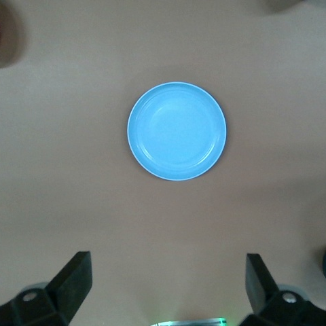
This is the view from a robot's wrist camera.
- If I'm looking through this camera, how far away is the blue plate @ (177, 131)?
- Roughly 548 mm from the viewpoint.
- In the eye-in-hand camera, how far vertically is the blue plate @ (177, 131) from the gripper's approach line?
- 82 mm up in the wrist view.
